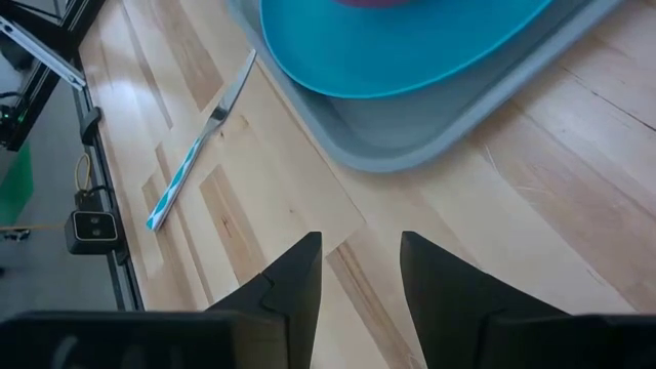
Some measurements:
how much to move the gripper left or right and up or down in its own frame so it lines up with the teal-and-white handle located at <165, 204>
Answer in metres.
left: 0.194 metres and down: 0.095 metres
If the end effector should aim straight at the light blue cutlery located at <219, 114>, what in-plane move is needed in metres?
left: 0.129 metres and up: 0.002 metres
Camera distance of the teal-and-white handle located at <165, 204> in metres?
0.373 metres
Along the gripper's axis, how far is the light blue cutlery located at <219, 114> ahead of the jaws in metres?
0.268 metres
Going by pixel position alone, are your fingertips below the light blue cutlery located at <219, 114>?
yes
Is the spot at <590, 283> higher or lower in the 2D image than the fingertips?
lower
